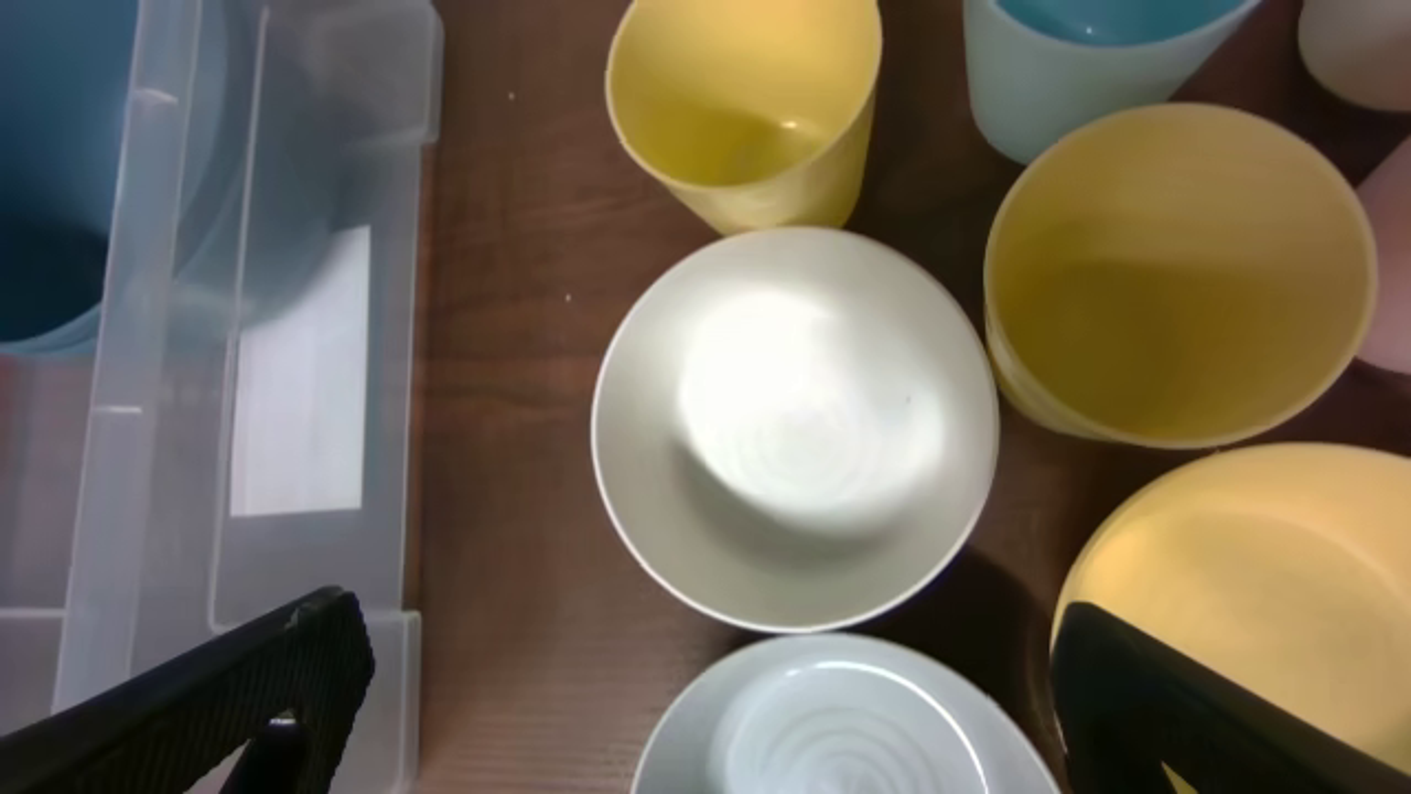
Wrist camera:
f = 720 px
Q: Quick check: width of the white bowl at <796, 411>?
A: 11.8 cm
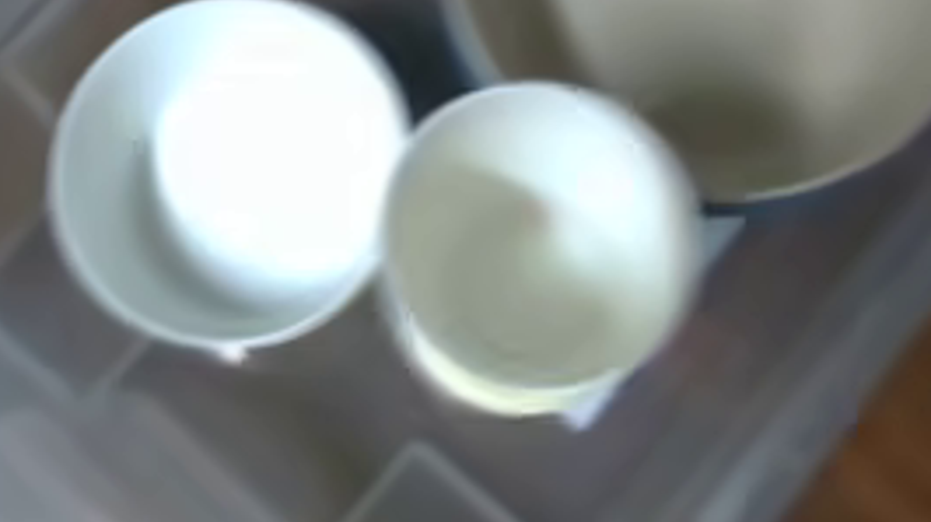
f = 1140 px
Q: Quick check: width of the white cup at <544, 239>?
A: 7.8 cm
